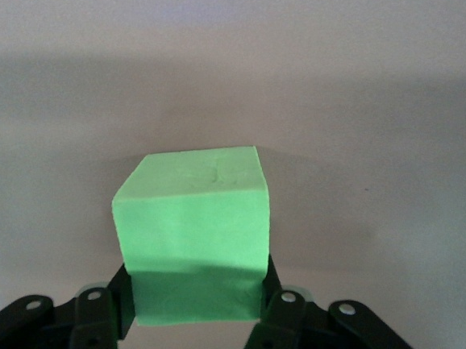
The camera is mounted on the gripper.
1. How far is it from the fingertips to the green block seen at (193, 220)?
around 2.5 inches
